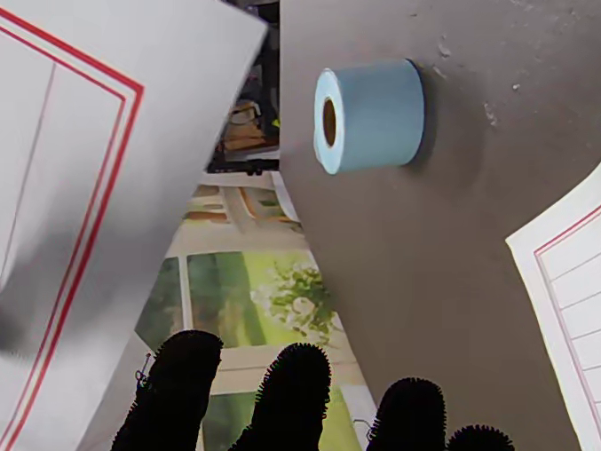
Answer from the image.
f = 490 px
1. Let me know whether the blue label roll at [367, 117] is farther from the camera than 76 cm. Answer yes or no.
No
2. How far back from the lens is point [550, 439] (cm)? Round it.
29 cm
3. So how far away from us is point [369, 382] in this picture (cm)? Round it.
57 cm
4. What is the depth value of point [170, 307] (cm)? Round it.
68 cm
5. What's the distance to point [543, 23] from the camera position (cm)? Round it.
27 cm
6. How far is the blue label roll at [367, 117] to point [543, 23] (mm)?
141 mm
